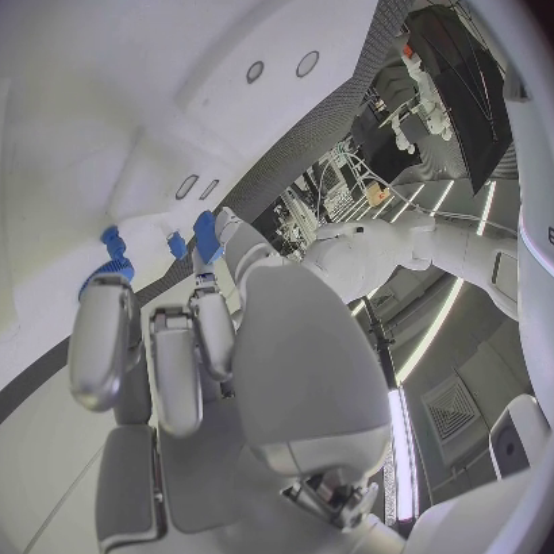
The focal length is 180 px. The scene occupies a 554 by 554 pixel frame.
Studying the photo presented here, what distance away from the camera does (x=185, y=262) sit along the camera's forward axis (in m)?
0.36

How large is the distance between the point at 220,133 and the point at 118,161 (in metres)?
0.07

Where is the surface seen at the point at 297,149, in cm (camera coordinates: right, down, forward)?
(4.4, -19.3, 31.7)

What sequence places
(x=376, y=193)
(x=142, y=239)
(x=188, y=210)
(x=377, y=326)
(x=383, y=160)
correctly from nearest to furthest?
(x=142, y=239) → (x=188, y=210) → (x=377, y=326) → (x=383, y=160) → (x=376, y=193)

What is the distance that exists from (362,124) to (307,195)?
7.942 feet

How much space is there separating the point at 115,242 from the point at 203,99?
0.322 ft

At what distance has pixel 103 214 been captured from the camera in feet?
0.25

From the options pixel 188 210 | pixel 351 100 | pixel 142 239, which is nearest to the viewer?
pixel 142 239

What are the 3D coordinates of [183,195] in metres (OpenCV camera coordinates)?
(-0.080, -0.058, 0.139)

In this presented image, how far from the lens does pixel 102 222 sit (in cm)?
8.0

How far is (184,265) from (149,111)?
1.137 feet

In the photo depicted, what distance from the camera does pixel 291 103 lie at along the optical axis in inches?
5.66

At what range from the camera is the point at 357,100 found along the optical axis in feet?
0.96

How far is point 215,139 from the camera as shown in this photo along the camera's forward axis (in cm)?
11.6

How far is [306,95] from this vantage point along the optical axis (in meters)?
0.15

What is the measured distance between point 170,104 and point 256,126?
0.09 meters

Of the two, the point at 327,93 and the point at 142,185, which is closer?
the point at 142,185

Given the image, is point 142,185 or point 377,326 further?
point 377,326

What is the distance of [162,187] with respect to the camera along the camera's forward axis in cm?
10.8

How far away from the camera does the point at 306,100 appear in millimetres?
156

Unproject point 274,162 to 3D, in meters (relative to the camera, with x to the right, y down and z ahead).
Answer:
(0.000, -0.158, 0.295)

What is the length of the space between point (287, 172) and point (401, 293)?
4012mm

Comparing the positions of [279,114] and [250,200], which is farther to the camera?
[250,200]
